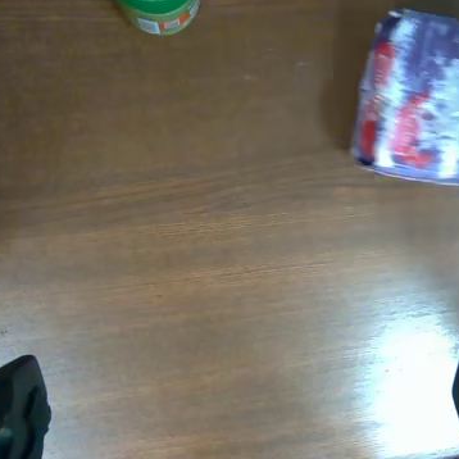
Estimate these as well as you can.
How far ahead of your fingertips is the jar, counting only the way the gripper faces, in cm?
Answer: 26.3 cm
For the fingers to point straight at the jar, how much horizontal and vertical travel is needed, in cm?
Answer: left: 6.6 cm; up: 7.9 cm
